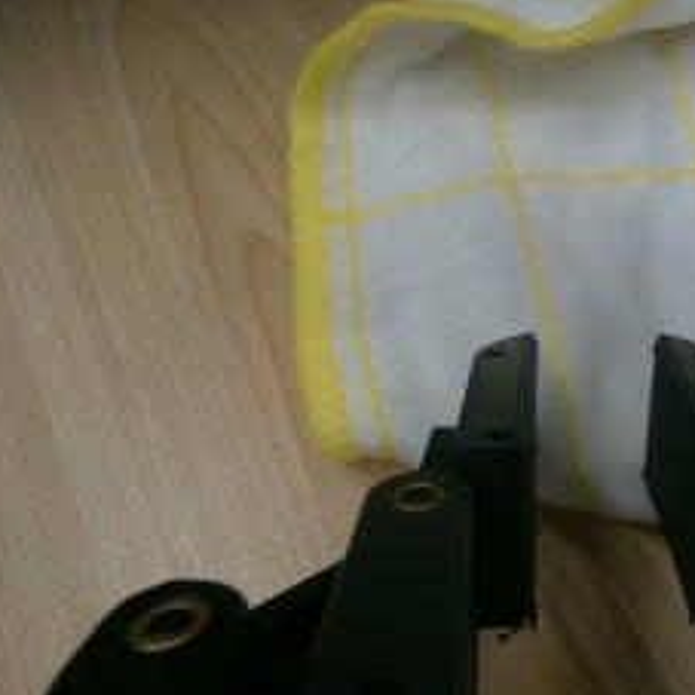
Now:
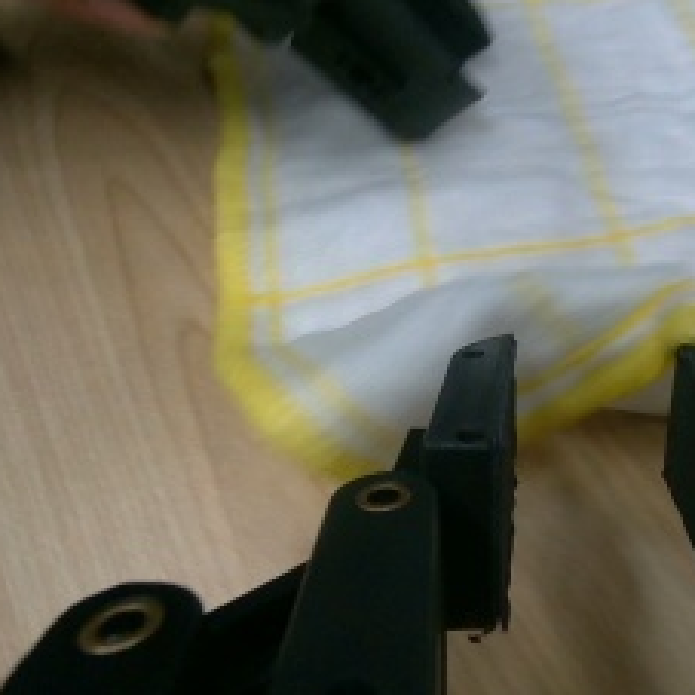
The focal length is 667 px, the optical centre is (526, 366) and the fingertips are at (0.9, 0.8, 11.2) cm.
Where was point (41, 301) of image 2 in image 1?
[105, 210]
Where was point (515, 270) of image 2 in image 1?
[603, 200]
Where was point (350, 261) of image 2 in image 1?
[431, 180]
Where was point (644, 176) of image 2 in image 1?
out of view
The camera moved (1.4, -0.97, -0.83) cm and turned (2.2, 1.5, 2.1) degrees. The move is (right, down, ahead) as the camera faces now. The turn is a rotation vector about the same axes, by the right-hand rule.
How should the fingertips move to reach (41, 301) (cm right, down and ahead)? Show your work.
In image 1: (105, 210)
Lens distortion: small
With the camera's turn undone = (105, 210) rotated by (-2.2, -1.5, -2.1) degrees = (79, 250)
Shift in y = 250 - 301 = -51 px
Pixels from centre = 250 - 366 = -116 px
Depth = (focal length * move down - pixels from centre * move ahead) / shift = (667 * (-0.97) - (-116) * (-0.83)) / (-51) = (-646.99 - 96.28) / (-51) = -743.27 / (-51) = 14.6 cm
Right of the camera ≈ -10.8 cm
Down from the camera ≈ -1.4 cm
From the fingertips = (right, down, depth) - fingertips = (-10.8, -1.4, 14.6) - (0.9, 0.8, 11.2) = (-11.7, -2.2, 3.4) cm
Between the fingers? no
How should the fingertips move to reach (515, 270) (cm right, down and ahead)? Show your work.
In image 1: (603, 200)
Lens distortion: small
With the camera's turn undone = (603, 200) rotated by (-2.2, -1.5, -2.1) degrees = (579, 225)
Shift in x = 579 - 515 = 64 px
Pixels from centre = 579 - 526 = 53 px
Depth = (focal length * move right - pixels from centre * move ahead) / shift = (667 * 1.4 - 53 * (-0.83)) / 64 = (933.8 - (-43.99)) / 64 = 977.79 / 64 = 15.3 cm
Right of the camera = (x - centre x) * depth / focal length = (515 - 526) * 15.3 / 667 = -0.3 cm
Down from the camera = (y - centre y) * depth / focal length = (270 - 366) * 15.3 / 667 = -2.2 cm
From the fingertips = (right, down, depth) - fingertips = (-0.3, -2.2, 15.3) - (0.9, 0.8, 11.2) = (-1.2, -3.0, 4.1) cm
Between the fingers? no
